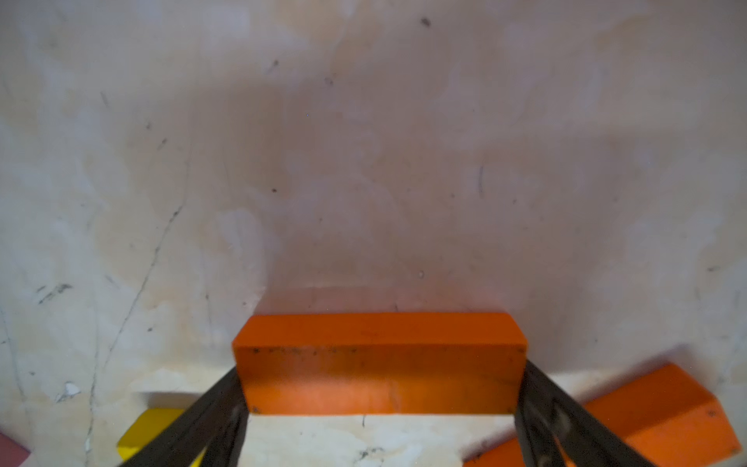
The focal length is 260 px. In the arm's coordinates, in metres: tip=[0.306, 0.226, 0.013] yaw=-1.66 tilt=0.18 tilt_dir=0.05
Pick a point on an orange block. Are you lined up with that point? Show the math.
Orange block: pixel (379, 364)
Going straight down, the gripper lands at: (375, 380)
Offset right in the picture ≈ 0.001 m
Offset up in the picture ≈ 0.018 m
Picture right, in the arm's axes = (cos(yaw), sin(yaw)) = (cos(-1.66), sin(-1.66)) = (-0.089, -0.996)
Picture up, in the arm's axes = (-sin(yaw), cos(yaw)) = (0.996, -0.089)
Move = offset right × picture right + offset up × picture up = 0.001 × (-0.089, -0.996) + 0.018 × (0.996, -0.089) = (0.018, -0.003) m
Goal = tip + move = (0.306, 0.226) + (0.018, -0.003) = (0.324, 0.223) m
Distance to move = √(0.018² + (-0.003)²) = 0.018 m
Lined up (within 0.02 m)? 0.018 < 0.02, so yes
